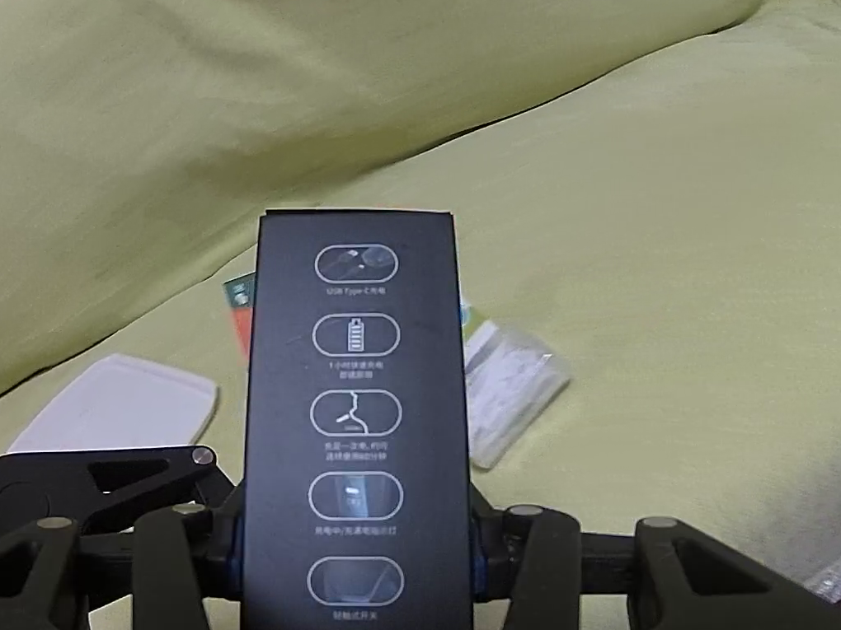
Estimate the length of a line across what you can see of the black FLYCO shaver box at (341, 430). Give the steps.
True size: about 3.9 cm
Endpoints: (247, 429), (466, 432)
Size in pixels = sqrt((466 - 247)^2 + (432 - 429)^2) = 219 px
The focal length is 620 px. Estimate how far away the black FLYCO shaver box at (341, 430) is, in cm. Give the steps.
Distance = focal length * true size / size in pixels = 620 * 3.9 / 219 = 11.0 cm
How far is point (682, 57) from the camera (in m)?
0.694
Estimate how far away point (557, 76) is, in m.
0.733
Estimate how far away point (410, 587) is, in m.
0.096
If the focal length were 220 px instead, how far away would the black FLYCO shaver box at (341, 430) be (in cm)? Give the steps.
Distance = focal length * true size / size in pixels = 220 * 3.9 / 219 = 3.9 cm
